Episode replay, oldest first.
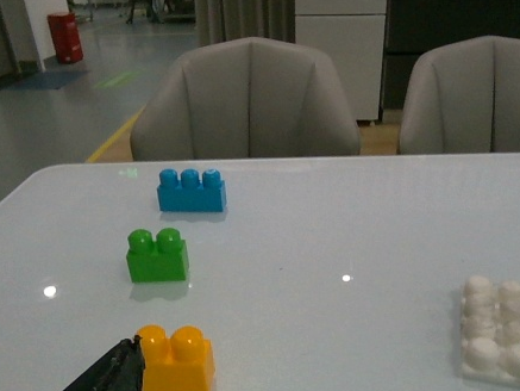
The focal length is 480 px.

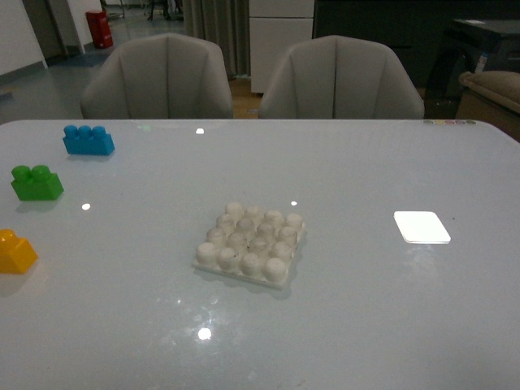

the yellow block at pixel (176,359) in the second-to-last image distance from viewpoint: 38.9 centimetres
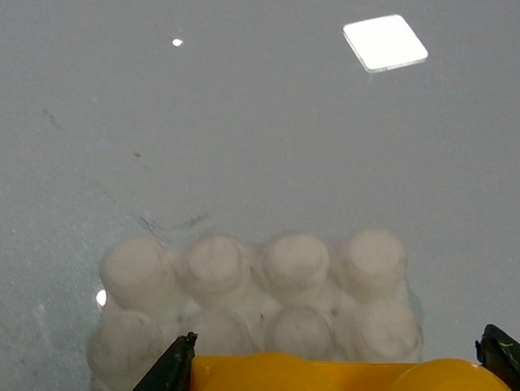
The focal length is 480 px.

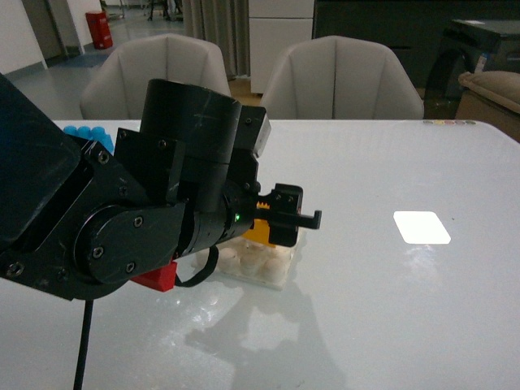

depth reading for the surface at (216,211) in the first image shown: 71.5 centimetres
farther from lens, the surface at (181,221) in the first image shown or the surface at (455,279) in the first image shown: the surface at (181,221) in the first image shown
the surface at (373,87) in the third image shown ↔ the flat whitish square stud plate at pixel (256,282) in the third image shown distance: 15.4 centimetres
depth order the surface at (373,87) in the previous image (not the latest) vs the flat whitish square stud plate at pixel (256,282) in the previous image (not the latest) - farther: the surface at (373,87) in the previous image (not the latest)
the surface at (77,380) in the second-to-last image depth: 18.5 centimetres
